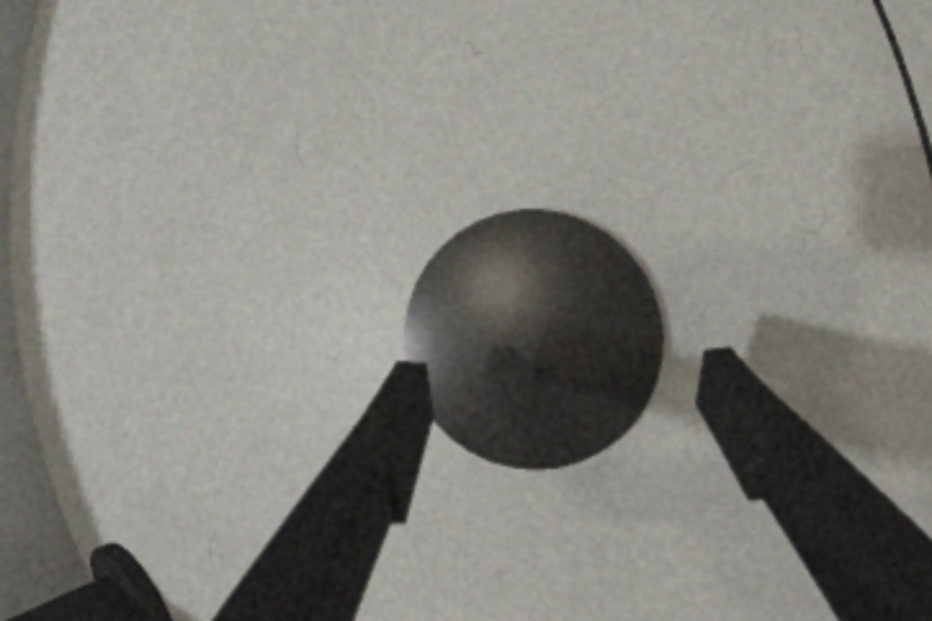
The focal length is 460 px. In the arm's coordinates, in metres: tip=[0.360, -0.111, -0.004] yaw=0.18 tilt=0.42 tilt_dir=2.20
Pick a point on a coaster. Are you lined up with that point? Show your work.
Coaster: at (536, 338)
Spot straight below the gripper: (579, 365)
Gap right in the picture: about -0.014 m
Gap up in the picture: about 0.010 m
Picture right, in the arm's axes = (cos(yaw), sin(yaw)) = (cos(0.18), sin(0.18)) = (0.984, 0.179)
Picture up, in the arm's axes = (-sin(yaw), cos(yaw)) = (-0.179, 0.984)
Move = gap right * picture right + gap up * picture up = -0.014 * (0.984, 0.179) + 0.010 * (-0.179, 0.984) = (-0.016, 0.007) m
Goal = tip + move = (0.360, -0.111) + (-0.016, 0.007) = (0.344, -0.104) m
Length of the move = sqrt((-0.016)^2 + 0.007^2) = 0.017 m
Lined up (within 0.02 m)? 0.017 < 0.02, so yes
